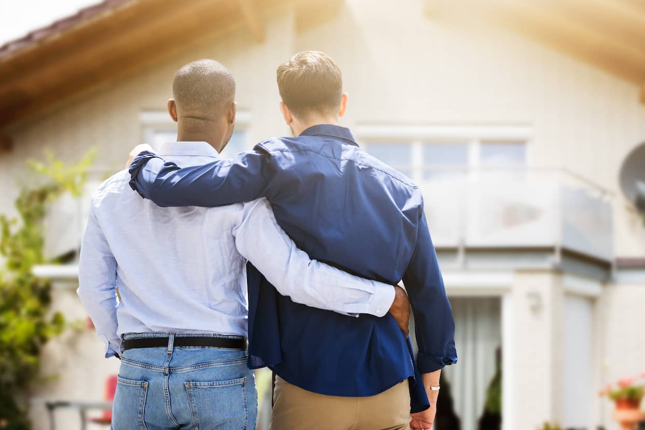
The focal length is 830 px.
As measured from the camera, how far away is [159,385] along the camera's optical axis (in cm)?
217

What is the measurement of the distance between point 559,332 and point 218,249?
9476 mm

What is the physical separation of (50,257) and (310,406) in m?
9.37

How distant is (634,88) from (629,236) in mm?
2344

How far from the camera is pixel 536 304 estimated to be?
1076cm

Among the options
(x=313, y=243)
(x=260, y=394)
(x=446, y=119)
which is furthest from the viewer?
(x=446, y=119)

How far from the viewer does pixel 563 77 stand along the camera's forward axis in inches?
507

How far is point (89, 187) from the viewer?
10.9 metres

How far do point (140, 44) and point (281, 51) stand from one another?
2.03m

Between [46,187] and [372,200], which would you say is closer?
[372,200]

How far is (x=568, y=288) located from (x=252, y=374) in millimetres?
9588

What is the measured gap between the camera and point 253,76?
11.8 meters

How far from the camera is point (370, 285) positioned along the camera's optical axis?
226 centimetres

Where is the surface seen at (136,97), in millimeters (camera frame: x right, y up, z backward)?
(-2755, 1737, -12341)

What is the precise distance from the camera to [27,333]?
10.8m

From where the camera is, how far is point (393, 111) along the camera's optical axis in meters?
12.6

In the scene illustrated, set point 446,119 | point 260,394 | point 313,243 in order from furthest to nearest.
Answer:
point 446,119, point 260,394, point 313,243

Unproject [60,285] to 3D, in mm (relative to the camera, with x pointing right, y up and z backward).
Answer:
(-3431, -924, -10872)

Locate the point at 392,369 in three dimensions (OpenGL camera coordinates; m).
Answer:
(0.20, -0.43, -2.31)

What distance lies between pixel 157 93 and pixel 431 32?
436cm

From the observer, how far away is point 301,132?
2.47 m

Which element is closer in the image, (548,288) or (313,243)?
(313,243)

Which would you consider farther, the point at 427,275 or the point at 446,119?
the point at 446,119
